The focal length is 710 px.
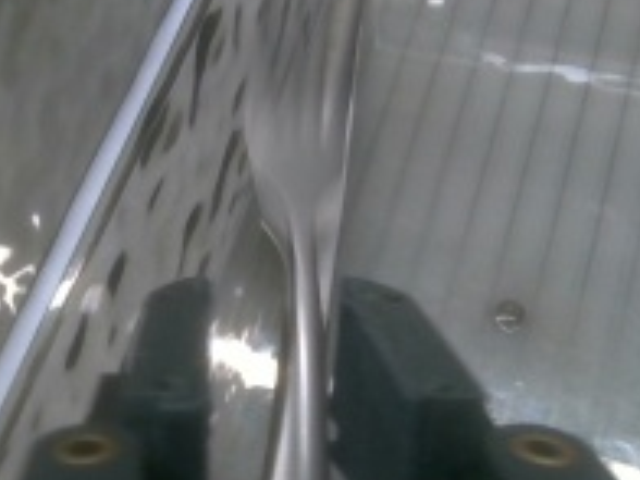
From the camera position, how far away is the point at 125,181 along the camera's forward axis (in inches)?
4.77

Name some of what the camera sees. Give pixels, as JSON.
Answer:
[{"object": "fork", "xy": [295, 243]}]

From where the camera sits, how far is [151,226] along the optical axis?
137mm

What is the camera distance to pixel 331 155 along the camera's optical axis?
0.681ft

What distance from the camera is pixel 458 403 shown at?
0.076m

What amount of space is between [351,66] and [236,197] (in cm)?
6.4

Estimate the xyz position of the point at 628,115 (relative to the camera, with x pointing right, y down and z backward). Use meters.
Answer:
(0.084, -0.034, -0.215)

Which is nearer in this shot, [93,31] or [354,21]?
[93,31]

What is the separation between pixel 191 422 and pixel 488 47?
7.15 inches

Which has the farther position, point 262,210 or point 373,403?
point 262,210

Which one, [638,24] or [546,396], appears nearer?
[546,396]

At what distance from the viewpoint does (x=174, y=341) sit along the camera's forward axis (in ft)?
0.285

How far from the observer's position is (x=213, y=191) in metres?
0.167

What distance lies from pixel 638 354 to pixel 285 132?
10.6 cm

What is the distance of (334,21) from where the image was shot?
227 mm

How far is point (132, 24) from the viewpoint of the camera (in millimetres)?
207

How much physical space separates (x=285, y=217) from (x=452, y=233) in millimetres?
46

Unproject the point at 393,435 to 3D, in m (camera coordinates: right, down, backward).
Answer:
(0.008, 0.022, -0.080)
